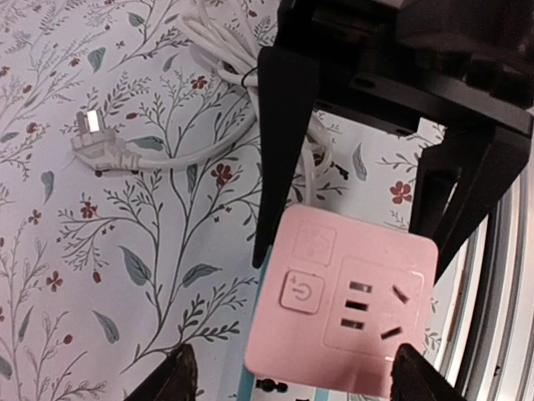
- If the photo were rotated 180 degrees, would the pink square socket be to the right or left of the white plug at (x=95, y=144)?
- left
- Would the white plug be on the right or left hand side of a person facing the camera head-on?
- right
- If both were the same real size, which would look smaller in the photo: the pink square socket or the white plug?
- the white plug
- If the pink square socket were perfectly sharp in this shot, would any blur on the white plug come from it being behind the focus or in front of the focus?
- behind the focus
